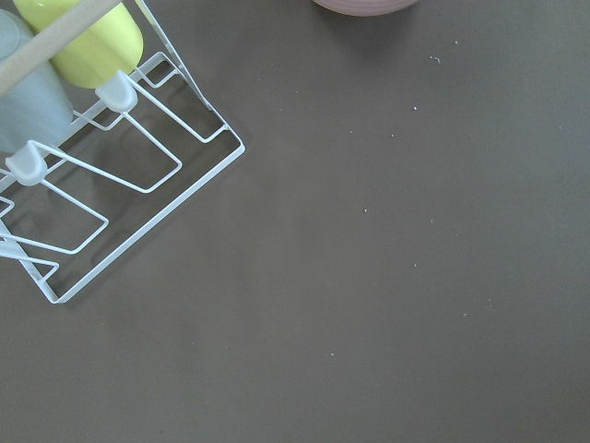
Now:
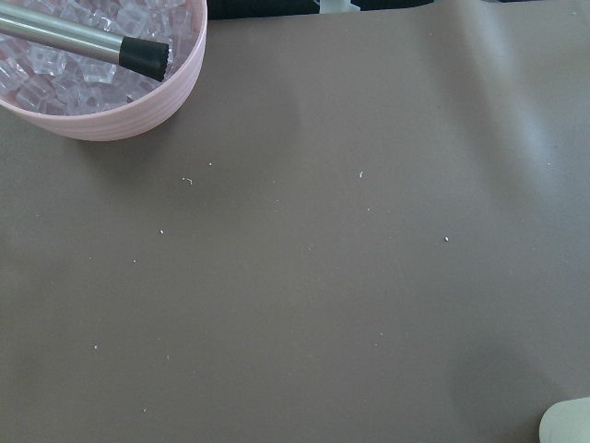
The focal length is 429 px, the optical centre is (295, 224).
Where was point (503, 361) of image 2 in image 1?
out of view
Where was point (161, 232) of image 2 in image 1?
[415, 108]
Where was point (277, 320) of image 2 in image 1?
[531, 193]
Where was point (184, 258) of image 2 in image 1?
[439, 134]
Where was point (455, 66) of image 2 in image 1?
out of view
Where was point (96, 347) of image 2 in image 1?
[366, 210]
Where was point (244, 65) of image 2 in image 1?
out of view
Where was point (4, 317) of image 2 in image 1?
[281, 182]
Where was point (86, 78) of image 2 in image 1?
out of view
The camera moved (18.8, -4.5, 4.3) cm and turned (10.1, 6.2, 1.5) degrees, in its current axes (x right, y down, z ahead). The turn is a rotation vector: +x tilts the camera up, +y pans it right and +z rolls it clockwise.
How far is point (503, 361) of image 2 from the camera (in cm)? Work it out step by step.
In image 1: out of view, so can't triangulate
Depth ≈ 36.5 cm
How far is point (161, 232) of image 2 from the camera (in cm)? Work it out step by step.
In image 1: (415, 108)
Lens distortion: small
With the camera's turn undone = (415, 108) rotated by (-10.1, -6.2, -1.5) degrees = (361, 186)
Shift in x = 361 − 161 = 200 px
Pixels from centre = 361 − 295 = 66 px
Depth = (focal length × move right − pixels from centre × move ahead) / shift = (429 × 18.8 − 66 × 4.3) / 200 = (8065.2 − 283.8) / 200 = 7781.4 / 200 = 38.9 cm
